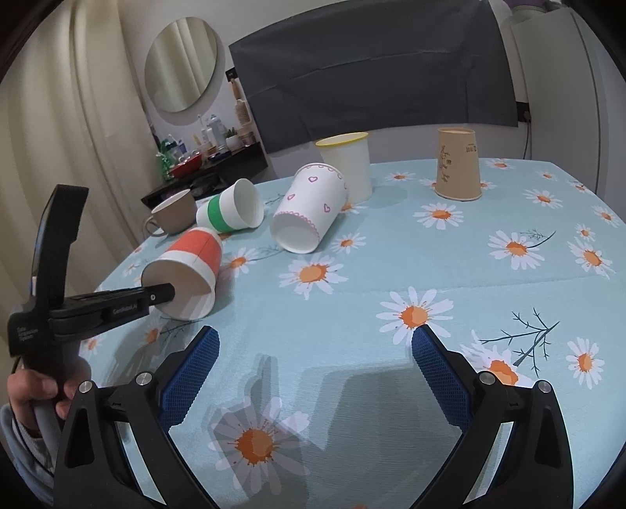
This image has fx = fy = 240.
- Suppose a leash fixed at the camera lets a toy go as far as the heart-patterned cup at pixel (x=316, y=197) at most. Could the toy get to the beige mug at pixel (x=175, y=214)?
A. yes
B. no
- B
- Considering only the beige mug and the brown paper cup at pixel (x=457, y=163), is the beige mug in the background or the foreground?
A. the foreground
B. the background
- B
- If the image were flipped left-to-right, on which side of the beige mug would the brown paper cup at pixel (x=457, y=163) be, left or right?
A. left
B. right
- A
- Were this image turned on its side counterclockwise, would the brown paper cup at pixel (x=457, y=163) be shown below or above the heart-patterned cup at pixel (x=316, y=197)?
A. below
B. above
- B
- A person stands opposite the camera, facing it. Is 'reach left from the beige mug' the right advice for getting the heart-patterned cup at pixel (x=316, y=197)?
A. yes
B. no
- A
